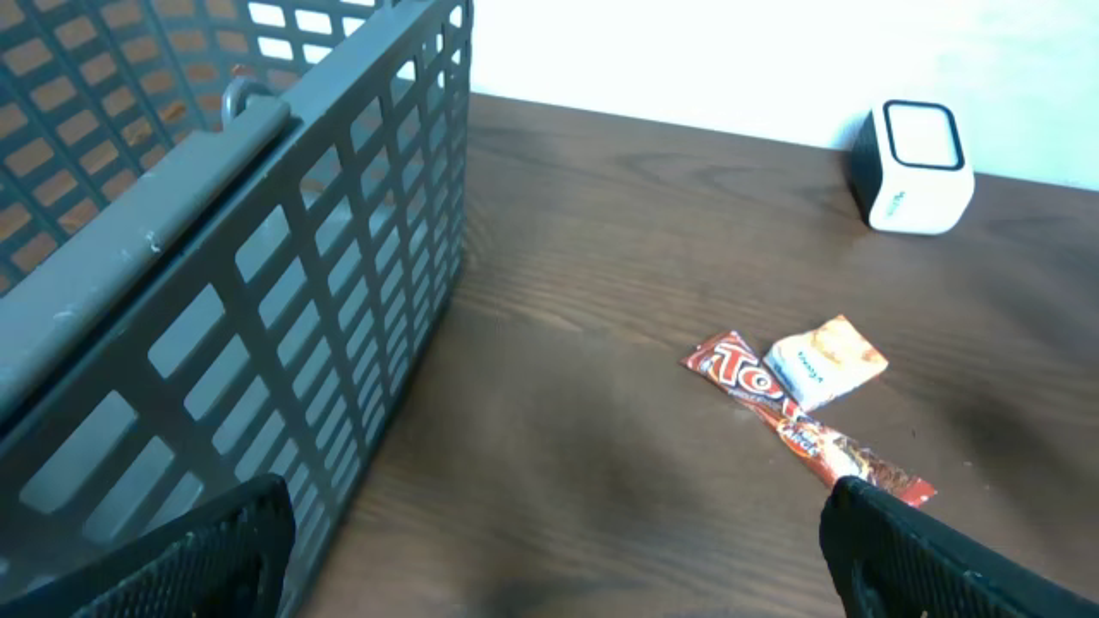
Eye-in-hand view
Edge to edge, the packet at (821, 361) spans 2.0 in.
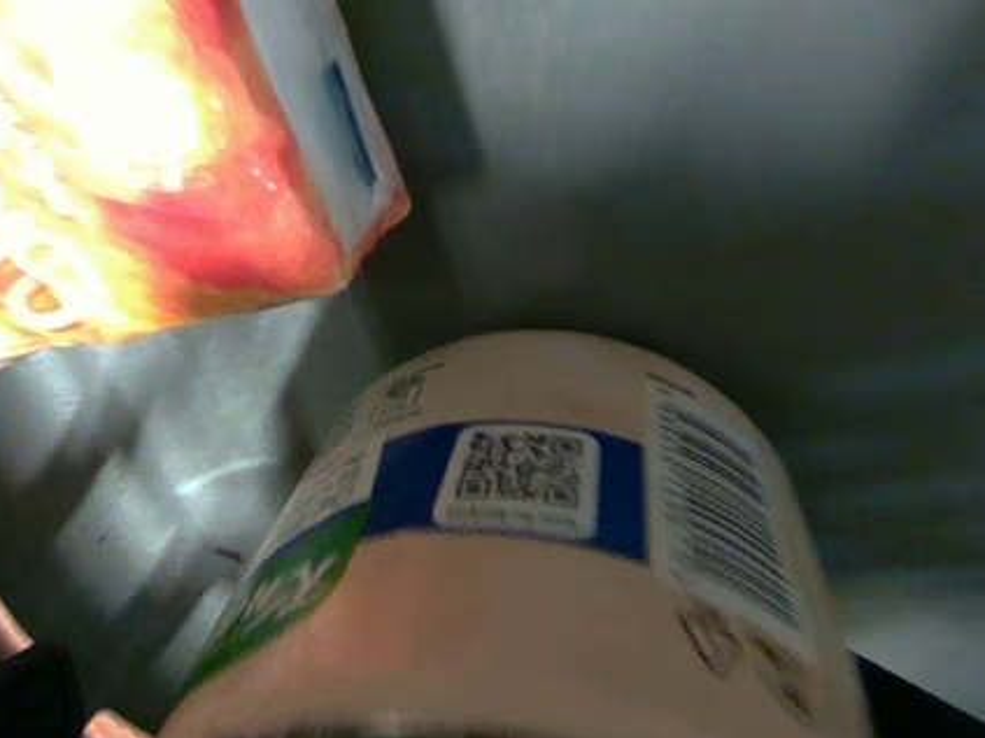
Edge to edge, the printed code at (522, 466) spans 0.5 in.
